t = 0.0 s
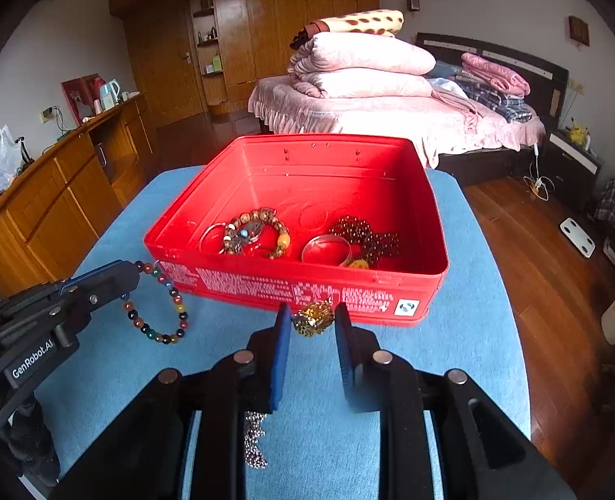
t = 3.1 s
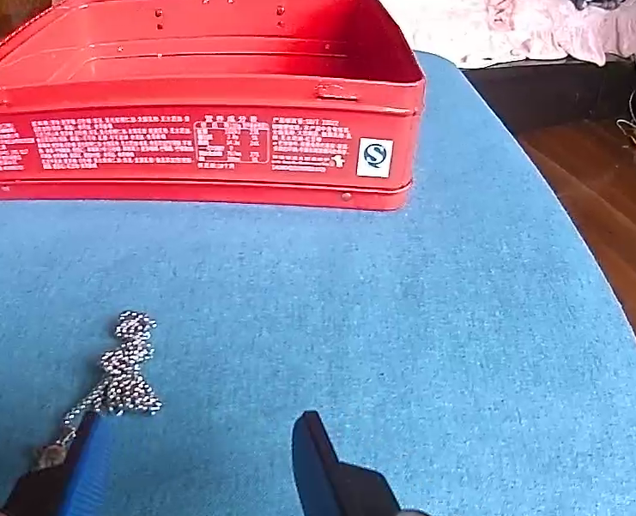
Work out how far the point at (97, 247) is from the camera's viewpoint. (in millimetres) It's 225 mm away.
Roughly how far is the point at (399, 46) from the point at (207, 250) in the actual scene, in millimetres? Straight line: 157 mm.
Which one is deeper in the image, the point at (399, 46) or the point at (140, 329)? The point at (399, 46) is deeper.
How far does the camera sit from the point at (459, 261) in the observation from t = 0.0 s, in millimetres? The depth is 226 mm.
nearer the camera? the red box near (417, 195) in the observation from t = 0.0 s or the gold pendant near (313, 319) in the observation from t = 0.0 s Should be the gold pendant.
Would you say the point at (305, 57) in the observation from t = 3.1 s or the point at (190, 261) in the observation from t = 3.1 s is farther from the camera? It would be the point at (305, 57) in the observation from t = 3.1 s.
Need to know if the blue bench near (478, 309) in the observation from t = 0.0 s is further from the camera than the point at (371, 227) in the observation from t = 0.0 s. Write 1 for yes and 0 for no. 0
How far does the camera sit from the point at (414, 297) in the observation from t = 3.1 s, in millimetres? Maybe 217 mm.
